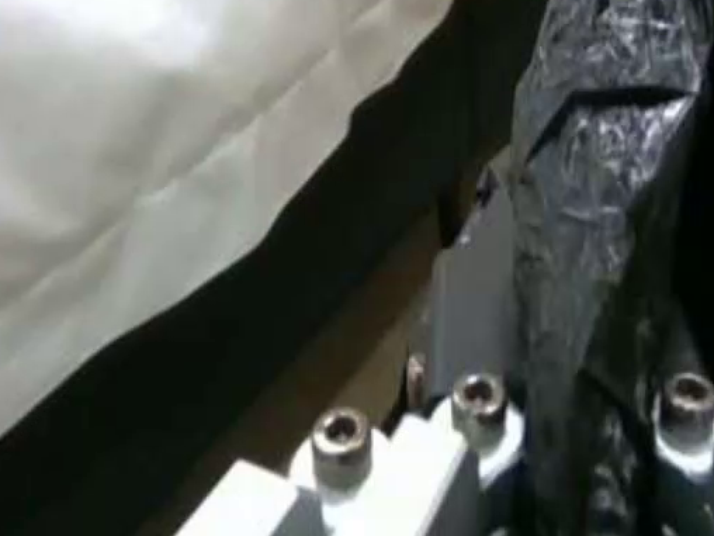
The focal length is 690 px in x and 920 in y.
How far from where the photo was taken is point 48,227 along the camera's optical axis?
0.858ft

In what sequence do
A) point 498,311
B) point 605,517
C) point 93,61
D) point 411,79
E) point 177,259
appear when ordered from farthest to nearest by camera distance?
point 411,79
point 177,259
point 93,61
point 498,311
point 605,517

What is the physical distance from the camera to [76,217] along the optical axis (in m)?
0.268

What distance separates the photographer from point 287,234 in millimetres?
428

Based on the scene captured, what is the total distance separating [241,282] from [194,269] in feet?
0.304

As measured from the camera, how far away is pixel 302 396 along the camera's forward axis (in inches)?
26.03

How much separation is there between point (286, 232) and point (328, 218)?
0.140ft

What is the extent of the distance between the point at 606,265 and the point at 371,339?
2.165ft

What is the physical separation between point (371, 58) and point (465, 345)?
289 mm

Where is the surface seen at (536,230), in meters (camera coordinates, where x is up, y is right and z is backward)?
(0.004, 0.028, -0.103)

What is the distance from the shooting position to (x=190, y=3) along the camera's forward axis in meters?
0.279

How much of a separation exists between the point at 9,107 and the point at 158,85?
0.050 meters

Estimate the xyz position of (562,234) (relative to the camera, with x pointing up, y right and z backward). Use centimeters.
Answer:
(0.4, 3.1, -9.9)

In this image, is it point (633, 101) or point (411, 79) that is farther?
point (411, 79)

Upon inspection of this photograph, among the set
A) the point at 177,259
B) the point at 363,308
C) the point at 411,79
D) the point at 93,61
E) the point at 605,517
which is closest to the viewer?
the point at 605,517

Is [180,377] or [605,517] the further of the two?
[180,377]

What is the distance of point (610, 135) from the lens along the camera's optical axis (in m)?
0.101

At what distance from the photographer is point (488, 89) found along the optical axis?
0.612 m

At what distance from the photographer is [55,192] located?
0.850ft

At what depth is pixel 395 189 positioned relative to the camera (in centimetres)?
52.1

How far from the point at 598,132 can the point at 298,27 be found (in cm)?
23.9

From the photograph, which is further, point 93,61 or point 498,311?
point 93,61

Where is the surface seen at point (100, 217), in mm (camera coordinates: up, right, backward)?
(14, -93, -275)
